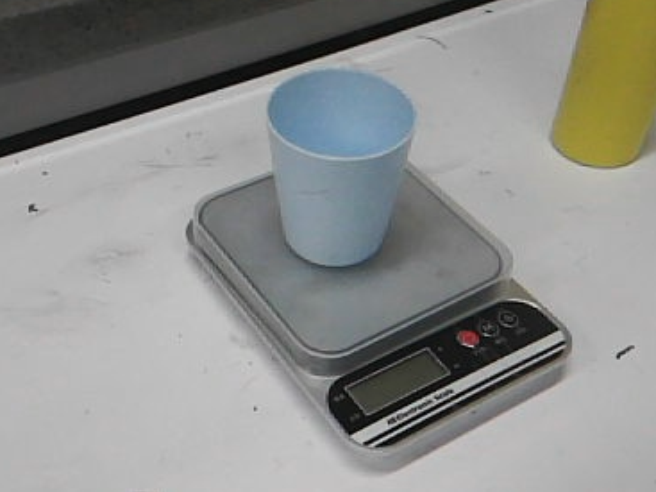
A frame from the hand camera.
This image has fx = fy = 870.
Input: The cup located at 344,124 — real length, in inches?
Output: 4.0 in
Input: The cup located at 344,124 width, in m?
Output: 0.063 m
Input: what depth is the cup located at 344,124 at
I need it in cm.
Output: 46.7 cm
